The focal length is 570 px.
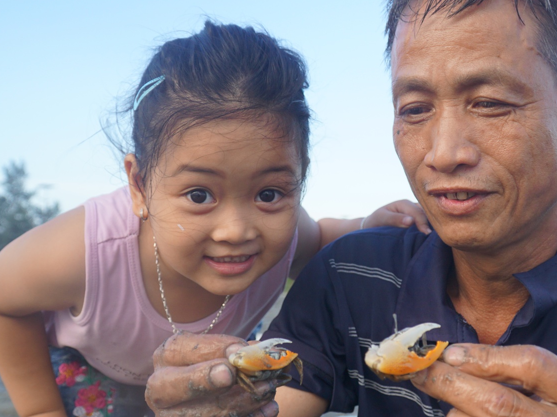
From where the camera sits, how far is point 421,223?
97.2 inches

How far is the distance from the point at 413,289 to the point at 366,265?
0.24m

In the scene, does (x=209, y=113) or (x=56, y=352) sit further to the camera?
(x=56, y=352)

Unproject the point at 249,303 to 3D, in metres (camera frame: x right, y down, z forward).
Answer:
(-0.14, 0.47, 2.82)

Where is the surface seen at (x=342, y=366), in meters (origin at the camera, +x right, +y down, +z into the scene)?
(0.25, 0.61, 2.17)

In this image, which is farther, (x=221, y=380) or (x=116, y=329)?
(x=116, y=329)

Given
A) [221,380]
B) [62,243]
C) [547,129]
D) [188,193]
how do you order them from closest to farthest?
1. [221,380]
2. [547,129]
3. [188,193]
4. [62,243]

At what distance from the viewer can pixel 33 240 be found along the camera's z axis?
283cm

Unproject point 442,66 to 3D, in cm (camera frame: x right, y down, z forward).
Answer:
(54, -46, 184)

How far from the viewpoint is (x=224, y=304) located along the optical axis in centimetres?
277

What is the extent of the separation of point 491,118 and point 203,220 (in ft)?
3.76

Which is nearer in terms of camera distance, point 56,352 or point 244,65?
point 244,65

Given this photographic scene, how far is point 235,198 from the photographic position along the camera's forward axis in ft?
7.47

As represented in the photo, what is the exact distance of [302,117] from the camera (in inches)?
101

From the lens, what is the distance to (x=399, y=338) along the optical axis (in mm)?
1443

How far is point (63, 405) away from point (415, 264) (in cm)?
199

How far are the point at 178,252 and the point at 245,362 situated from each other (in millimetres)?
999

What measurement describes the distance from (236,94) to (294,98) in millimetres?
264

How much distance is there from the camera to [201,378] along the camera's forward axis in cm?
148

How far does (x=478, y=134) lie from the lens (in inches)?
71.1

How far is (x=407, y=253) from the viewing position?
87.8 inches

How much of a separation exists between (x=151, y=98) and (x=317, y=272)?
1.07m

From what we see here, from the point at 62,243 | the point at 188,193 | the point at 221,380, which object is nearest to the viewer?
the point at 221,380
